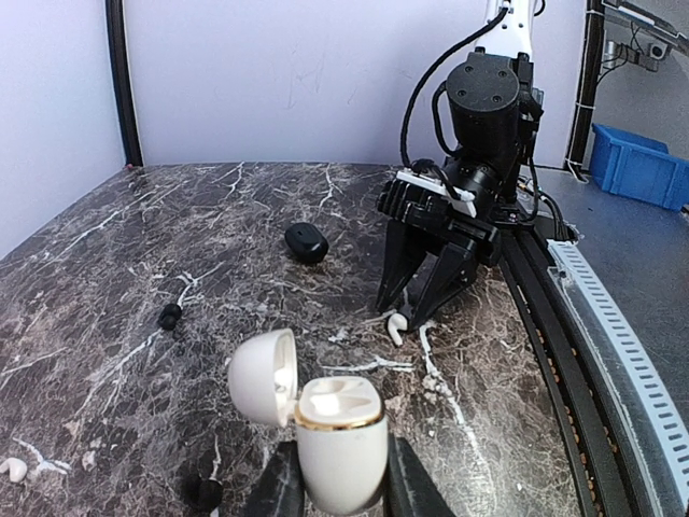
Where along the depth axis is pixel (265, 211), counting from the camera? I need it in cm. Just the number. 51.0
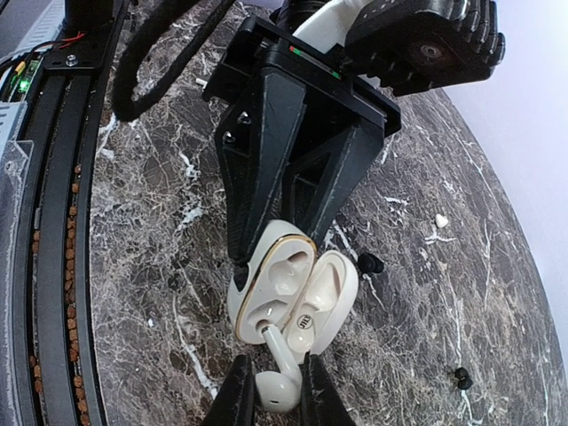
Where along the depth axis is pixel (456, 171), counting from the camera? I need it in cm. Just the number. 45.0
